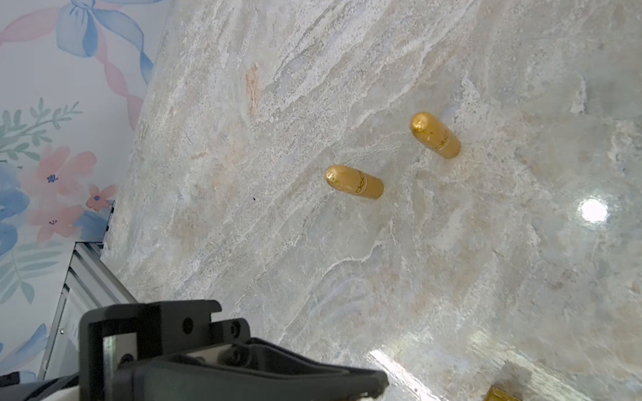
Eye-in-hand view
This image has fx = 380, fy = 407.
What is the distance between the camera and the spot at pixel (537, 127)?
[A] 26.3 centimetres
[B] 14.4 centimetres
A
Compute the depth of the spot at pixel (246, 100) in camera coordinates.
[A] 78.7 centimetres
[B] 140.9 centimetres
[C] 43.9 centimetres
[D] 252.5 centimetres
C
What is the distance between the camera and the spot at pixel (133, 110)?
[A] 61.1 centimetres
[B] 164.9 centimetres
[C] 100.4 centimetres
A
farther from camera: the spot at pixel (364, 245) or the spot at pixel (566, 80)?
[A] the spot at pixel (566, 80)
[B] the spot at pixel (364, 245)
B
